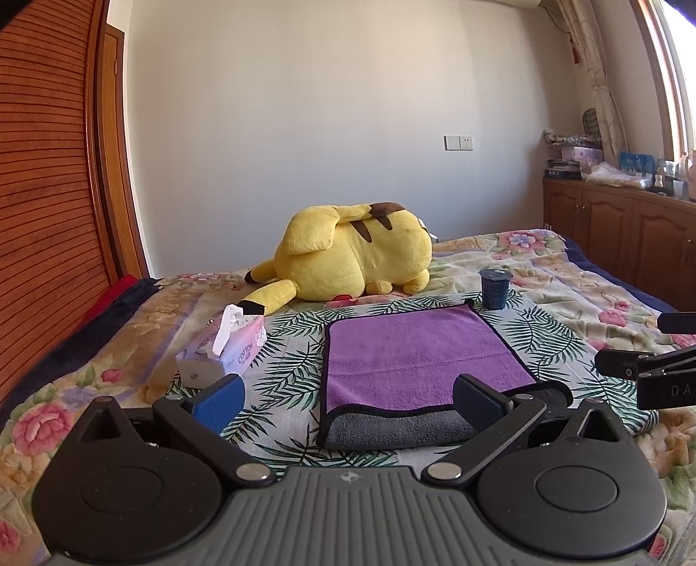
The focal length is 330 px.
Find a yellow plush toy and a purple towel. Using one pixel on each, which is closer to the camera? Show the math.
Yellow plush toy: pixel (353, 256), depth ≈ 72.8 cm
Purple towel: pixel (413, 348), depth ≈ 47.7 cm
Depths: 47.7 < 72.8
Closer: purple towel
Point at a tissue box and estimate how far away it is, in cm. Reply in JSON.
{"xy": [226, 353], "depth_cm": 41.5}
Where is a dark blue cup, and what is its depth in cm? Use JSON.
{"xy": [495, 288], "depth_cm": 56.3}
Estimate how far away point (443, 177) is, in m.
1.63
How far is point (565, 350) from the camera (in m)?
0.42
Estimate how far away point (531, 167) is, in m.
1.61
